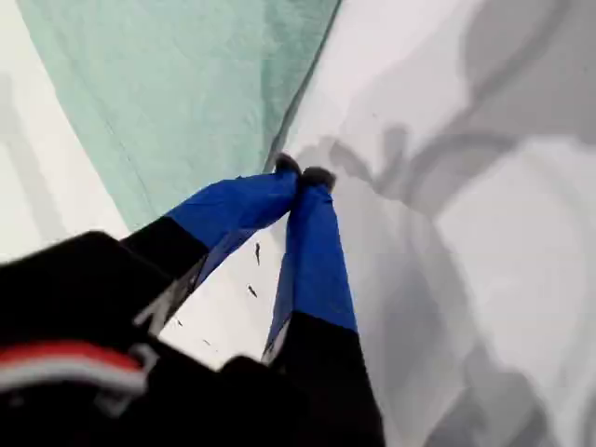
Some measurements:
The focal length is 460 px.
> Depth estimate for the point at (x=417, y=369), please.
15.5 centimeters
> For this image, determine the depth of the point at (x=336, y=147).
16.0 centimeters
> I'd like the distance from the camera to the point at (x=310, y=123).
16.6 centimeters
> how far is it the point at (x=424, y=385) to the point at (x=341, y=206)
6.7 centimeters
